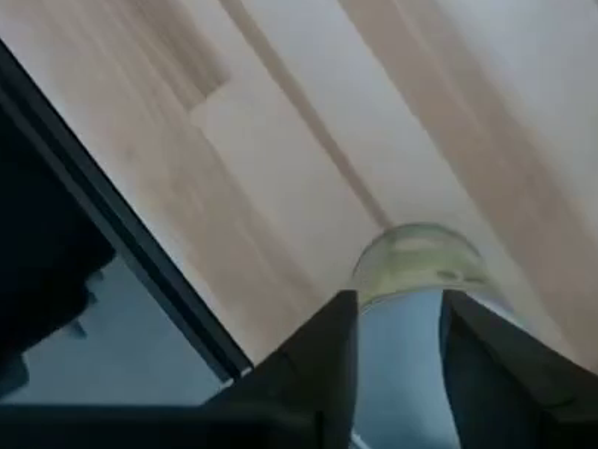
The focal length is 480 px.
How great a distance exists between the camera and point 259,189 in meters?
0.240

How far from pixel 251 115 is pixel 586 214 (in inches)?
6.50

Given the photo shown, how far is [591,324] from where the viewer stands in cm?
22.0

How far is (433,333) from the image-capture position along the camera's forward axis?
0.132 metres

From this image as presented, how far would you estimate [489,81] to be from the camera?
0.209m

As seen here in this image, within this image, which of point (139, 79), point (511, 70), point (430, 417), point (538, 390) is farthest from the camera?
point (139, 79)

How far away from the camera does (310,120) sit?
22.8cm

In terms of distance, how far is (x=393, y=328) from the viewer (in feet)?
0.434

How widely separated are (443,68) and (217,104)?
0.107 meters

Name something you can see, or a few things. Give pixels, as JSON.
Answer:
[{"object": "silver-topped tin", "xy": [415, 263]}]

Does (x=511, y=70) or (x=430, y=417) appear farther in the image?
(x=511, y=70)

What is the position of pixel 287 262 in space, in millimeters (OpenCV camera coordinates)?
(-5, 19, 245)

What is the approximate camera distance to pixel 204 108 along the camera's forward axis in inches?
9.35

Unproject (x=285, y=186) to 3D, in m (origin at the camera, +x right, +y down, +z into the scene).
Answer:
(-0.006, -0.018, 0.237)

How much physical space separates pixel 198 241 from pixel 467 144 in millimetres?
141

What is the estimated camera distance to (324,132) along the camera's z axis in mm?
228

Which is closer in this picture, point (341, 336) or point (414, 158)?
point (341, 336)

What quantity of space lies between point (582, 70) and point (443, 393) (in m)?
0.158
